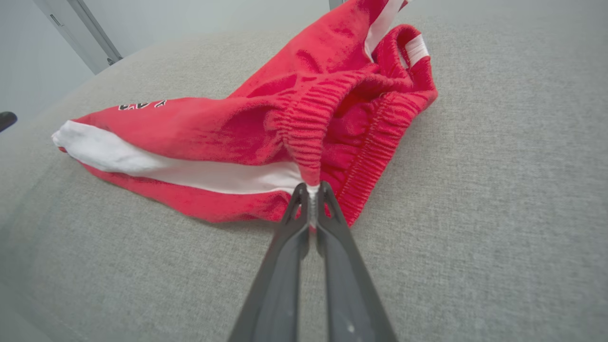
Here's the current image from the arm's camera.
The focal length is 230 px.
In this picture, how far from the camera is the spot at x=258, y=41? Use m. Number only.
0.329
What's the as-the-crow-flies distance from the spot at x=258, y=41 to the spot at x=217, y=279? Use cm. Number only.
31.4
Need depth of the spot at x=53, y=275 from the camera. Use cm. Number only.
16.3
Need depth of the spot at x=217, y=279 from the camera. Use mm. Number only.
133
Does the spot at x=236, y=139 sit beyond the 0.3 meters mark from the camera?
no
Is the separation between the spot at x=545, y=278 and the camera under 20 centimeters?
yes
